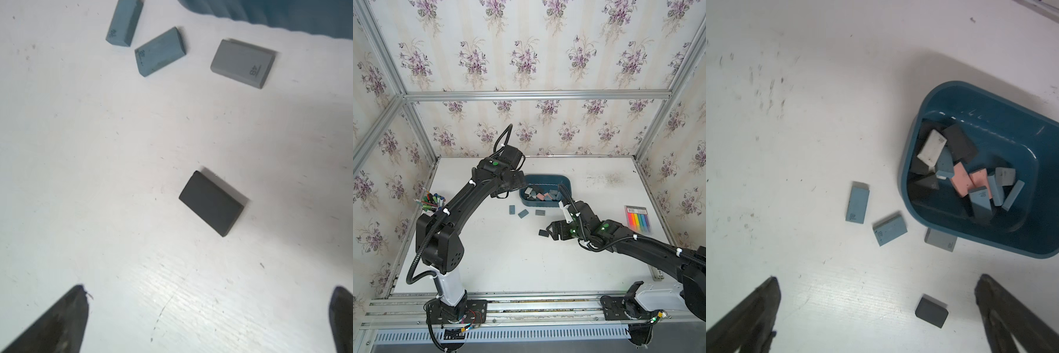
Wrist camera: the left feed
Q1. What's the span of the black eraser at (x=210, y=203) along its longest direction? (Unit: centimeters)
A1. around 4.4 centimeters

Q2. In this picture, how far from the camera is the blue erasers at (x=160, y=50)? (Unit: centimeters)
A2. around 23.2 centimeters

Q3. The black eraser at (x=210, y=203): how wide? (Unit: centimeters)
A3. around 2.6 centimeters

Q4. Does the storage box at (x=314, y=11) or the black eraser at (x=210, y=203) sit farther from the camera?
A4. the black eraser

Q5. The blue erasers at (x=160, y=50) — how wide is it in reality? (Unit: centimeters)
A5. around 2.7 centimeters

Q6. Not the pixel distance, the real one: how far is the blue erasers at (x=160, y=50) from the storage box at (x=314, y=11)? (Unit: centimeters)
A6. around 12.7 centimeters

